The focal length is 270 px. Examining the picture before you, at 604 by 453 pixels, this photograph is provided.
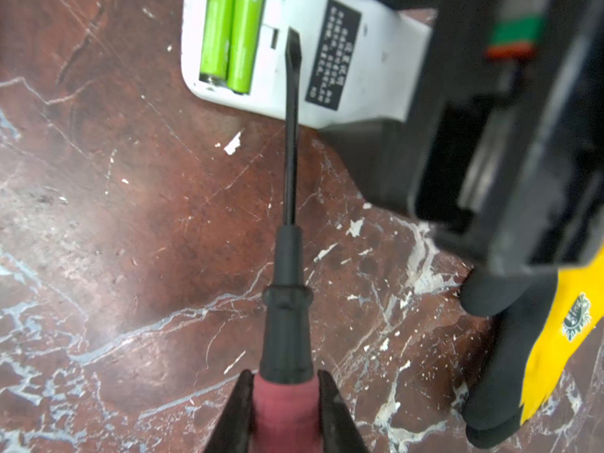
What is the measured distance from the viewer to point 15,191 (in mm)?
94

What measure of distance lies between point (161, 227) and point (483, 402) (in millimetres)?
240

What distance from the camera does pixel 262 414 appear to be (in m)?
0.07

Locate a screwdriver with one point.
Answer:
[290, 156]

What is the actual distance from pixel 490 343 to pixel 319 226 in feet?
0.65

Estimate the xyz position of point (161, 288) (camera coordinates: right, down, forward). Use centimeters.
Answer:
(-6.6, 2.7, 12.1)

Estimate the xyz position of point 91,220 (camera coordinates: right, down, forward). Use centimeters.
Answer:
(-8.9, -0.2, 10.6)

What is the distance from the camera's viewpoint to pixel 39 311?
0.10 m

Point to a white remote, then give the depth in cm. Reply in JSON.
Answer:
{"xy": [376, 74], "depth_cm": 12.9}

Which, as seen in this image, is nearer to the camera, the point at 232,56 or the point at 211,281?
the point at 232,56

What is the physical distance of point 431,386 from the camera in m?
0.21

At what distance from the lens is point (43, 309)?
0.335ft

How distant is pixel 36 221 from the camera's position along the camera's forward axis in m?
0.10

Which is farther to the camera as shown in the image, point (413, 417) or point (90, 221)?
point (413, 417)

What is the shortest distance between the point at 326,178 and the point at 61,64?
0.401ft

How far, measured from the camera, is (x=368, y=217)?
0.544 feet

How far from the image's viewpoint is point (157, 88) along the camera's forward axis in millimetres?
110

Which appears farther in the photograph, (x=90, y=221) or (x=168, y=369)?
(x=168, y=369)

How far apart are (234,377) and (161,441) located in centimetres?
4.5
